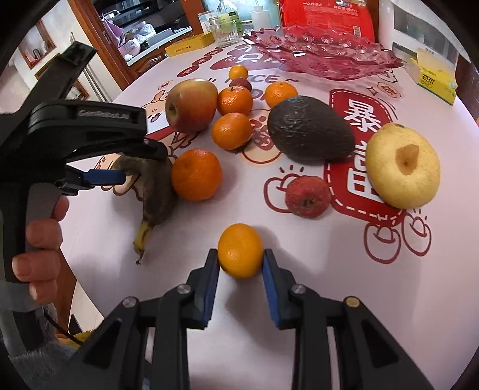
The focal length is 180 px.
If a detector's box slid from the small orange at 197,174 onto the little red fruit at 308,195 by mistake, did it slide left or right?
Right.
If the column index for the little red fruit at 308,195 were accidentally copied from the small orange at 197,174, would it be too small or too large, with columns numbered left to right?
Too small.
